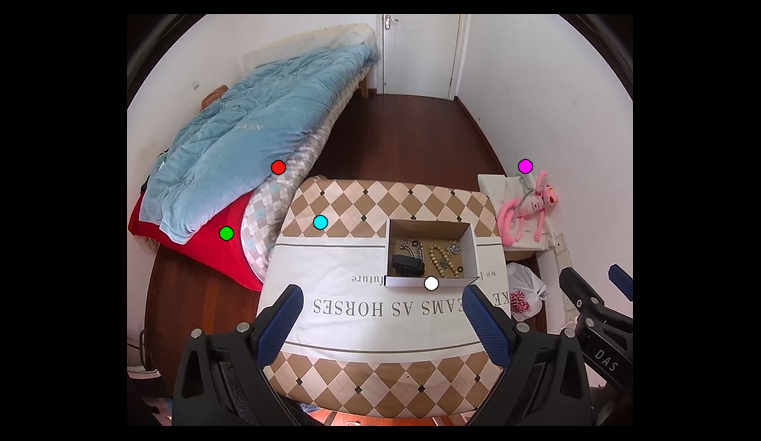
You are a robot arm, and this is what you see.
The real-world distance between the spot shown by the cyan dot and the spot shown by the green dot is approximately 280 mm.
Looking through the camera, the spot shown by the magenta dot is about 869 mm away.
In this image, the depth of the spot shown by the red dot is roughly 547 mm.
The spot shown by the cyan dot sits 469 mm from the camera.
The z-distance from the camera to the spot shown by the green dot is 407 mm.
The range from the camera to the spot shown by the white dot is 356 mm.
